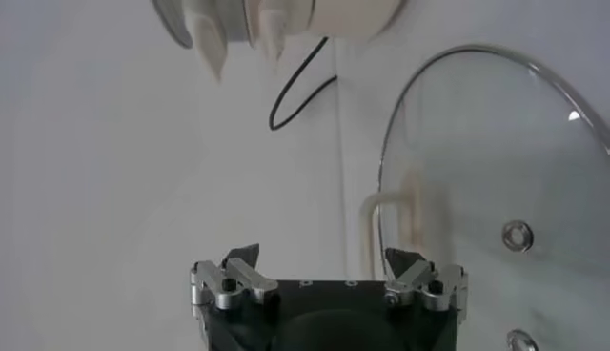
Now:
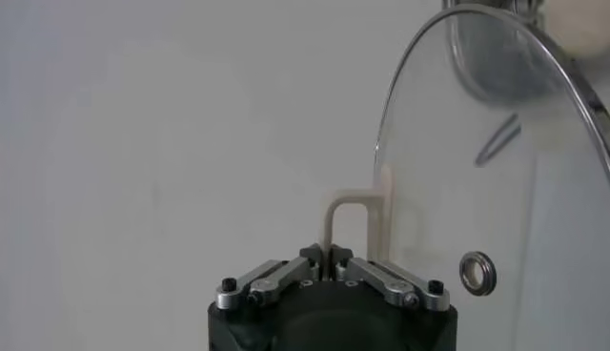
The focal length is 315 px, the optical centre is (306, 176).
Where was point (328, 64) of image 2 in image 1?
[137, 56]
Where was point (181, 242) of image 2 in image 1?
[9, 235]
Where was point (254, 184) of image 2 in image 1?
[81, 169]
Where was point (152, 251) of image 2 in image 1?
out of view
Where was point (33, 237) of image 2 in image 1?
out of view
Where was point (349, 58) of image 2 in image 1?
[155, 51]
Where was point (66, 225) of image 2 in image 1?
out of view
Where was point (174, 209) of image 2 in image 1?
[0, 201]
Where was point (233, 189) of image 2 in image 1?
[62, 176]
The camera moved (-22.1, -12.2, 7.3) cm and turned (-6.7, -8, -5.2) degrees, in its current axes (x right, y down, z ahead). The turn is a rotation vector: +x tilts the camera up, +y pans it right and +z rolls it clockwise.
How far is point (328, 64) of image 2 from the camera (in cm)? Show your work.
Match in image 1: (137, 56)
Lens distortion: small
With the camera's turn undone = (137, 56) rotated by (6.7, 8, 5.2) degrees = (195, 8)
Shift in x = 195 - 328 = -133 px
Pixels from centre = 195 - 306 = -111 px
Depth = (focal length * move right - pixels from centre * move ahead) / shift = (315 * (-22.1) - (-111) * 7.3) / (-133) = (-6961.5 - (-810.3)) / (-133) = -6151.2 / (-133) = 46.2 cm
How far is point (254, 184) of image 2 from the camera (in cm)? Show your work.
Match in image 1: (81, 169)
Lens distortion: small
With the camera's turn undone = (81, 169) rotated by (6.7, 8, 5.2) degrees = (142, 117)
Shift in x = 142 - 254 = -112 px
Pixels from centre = 142 - 306 = -164 px
Depth = (focal length * move right - pixels from centre * move ahead) / shift = (315 * (-22.1) - (-164) * 7.3) / (-112) = (-6961.5 - (-1197.2)) / (-112) = -5764.3 / (-112) = 51.5 cm
